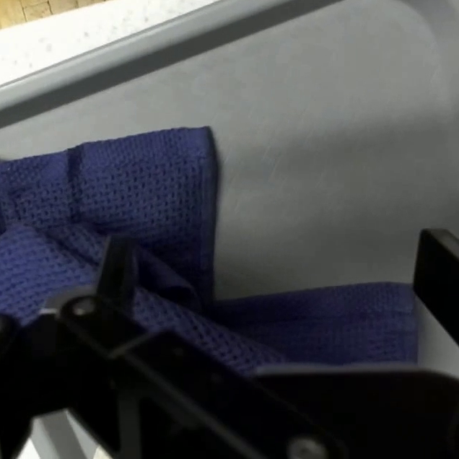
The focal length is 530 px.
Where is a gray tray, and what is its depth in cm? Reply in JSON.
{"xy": [333, 68], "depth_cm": 27.0}
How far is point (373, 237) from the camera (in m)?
0.290
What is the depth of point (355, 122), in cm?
27.6
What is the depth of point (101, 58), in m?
0.262
